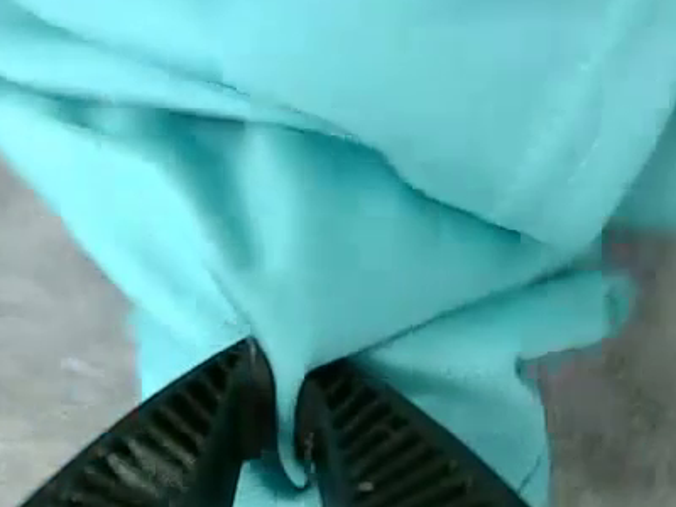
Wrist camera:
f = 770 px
> Less than 2.7 in from the camera: is that where point (394, 431) is? Yes or no?
no
> Tell which is farther away: point (38, 394) or point (397, 492). Tell me briefly.
Between point (38, 394) and point (397, 492), the one lying at greater depth is point (38, 394).
> Determine whether point (580, 458) is positioned at a distance of less than 4.2 in from the camera. Yes or no?
no
> So how far away from us is point (32, 374) in this picture? Tell me briefly.
Point (32, 374) lies at roughly 9.7 in from the camera.
> Let me check the distance from point (397, 492) to point (394, 431). Tell me briefly.
The direct distance between point (397, 492) and point (394, 431) works out to 0.5 in.
> Depth to point (261, 382), please. Tell me briefly.
Point (261, 382) is at a depth of 4.9 in.
> What depth would a depth sensor at the camera report for point (592, 367)? Tell me briefly.
Point (592, 367) lies at roughly 9.8 in from the camera.
